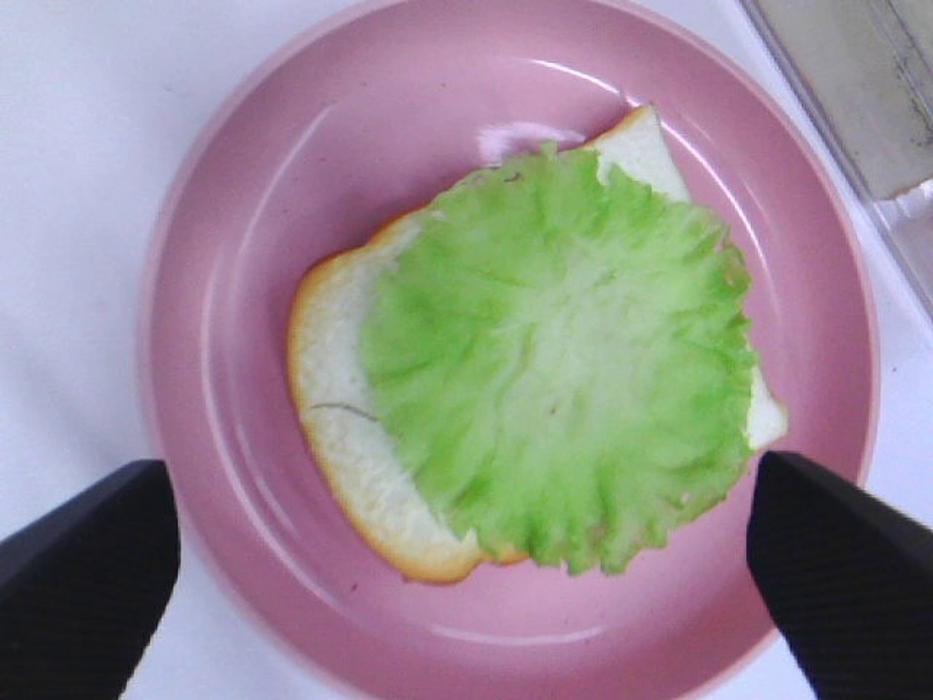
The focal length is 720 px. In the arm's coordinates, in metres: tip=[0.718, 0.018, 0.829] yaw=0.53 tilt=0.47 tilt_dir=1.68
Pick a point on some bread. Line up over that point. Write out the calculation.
Bread: pixel (376, 495)
Going straight down, the gripper lands at: (403, 452)
Offset right in the image ≈ -0.006 m
Offset up in the image ≈ -0.012 m
Image right, in the arm's axes = (cos(yaw), sin(yaw)) = (cos(0.53), sin(0.53)) = (0.863, 0.506)
Image up, in the arm's axes = (-sin(yaw), cos(yaw)) = (-0.506, 0.863)
Move = offset right × image right + offset up × image up = -0.006 × (0.863, 0.506) + (-0.012) × (-0.506, 0.863) = (0.001, -0.013) m
Goal = tip + move = (0.718, 0.018) + (0.001, -0.013) = (0.719, 0.005) m
Distance to move = √(0.001² + (-0.013)²) = 0.013 m
Lined up to begin with (within 0.02 m)? 0.013 < 0.02, so yes
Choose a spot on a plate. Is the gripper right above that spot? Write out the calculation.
Plate: pixel (400, 95)
Going straight down, the gripper lands at: (403, 452)
Offset right in the image ≈ -0.001 m
Offset up in the image ≈ 0.101 m
Image right, in the arm's axes = (cos(yaw), sin(yaw)) = (cos(0.53), sin(0.53)) = (0.863, 0.506)
Image up, in the arm's axes = (-sin(yaw), cos(yaw)) = (-0.506, 0.863)
Move = offset right × image right + offset up × image up = -0.001 × (0.863, 0.506) + 0.101 × (-0.506, 0.863) = (-0.052, 0.087) m
Goal = tip + move = (0.718, 0.018) + (-0.052, 0.087) = (0.666, 0.105) m
Distance to move = √((-0.052)² + 0.087²) = 0.101 m
Lined up (within 0.02 m)? 0.101 ≥ 0.02, so no
